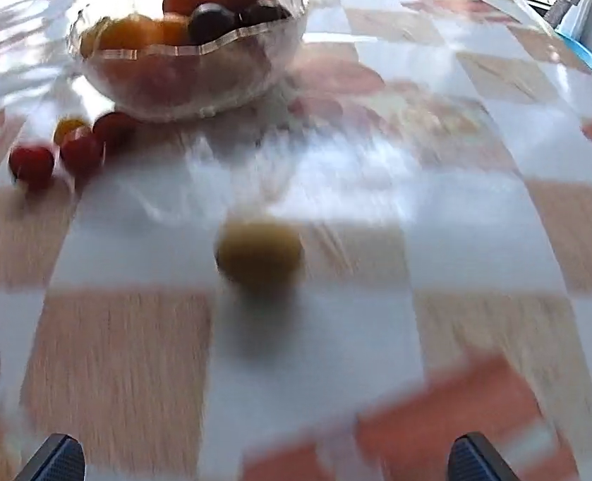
Need the closer of the spot at pixel (546, 374) and the spot at pixel (443, 275) to the camera.
[A] the spot at pixel (546, 374)
[B] the spot at pixel (443, 275)
A
Camera-to-lone yellow-green fruit seen at (259, 254) range?
[A] 13.9 cm
[B] 25.4 cm
A
Quick one: depth of the spot at pixel (125, 48)?
[A] 18.7 cm
[B] 9.4 cm
A
What's the depth of the spot at pixel (291, 432) in this frame?
[A] 6.9 cm
[B] 12.2 cm
B
